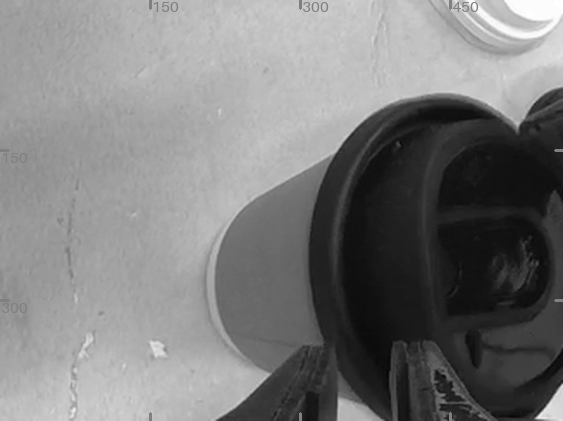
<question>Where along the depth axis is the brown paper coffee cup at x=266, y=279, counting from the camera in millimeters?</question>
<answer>about 204 millimetres</answer>
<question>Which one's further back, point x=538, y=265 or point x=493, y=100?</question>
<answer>point x=493, y=100</answer>
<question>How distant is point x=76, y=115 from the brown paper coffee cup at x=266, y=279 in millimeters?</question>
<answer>about 82 millimetres</answer>
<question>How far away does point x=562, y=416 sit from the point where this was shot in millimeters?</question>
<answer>about 326 millimetres</answer>
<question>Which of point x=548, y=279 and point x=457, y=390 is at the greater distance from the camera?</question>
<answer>point x=548, y=279</answer>
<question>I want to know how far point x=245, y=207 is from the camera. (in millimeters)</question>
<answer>about 262 millimetres</answer>
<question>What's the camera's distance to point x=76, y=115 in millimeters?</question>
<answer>about 238 millimetres</answer>
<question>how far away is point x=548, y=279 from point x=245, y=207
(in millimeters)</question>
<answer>about 117 millimetres</answer>
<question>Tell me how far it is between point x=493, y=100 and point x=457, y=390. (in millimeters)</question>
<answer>about 240 millimetres</answer>
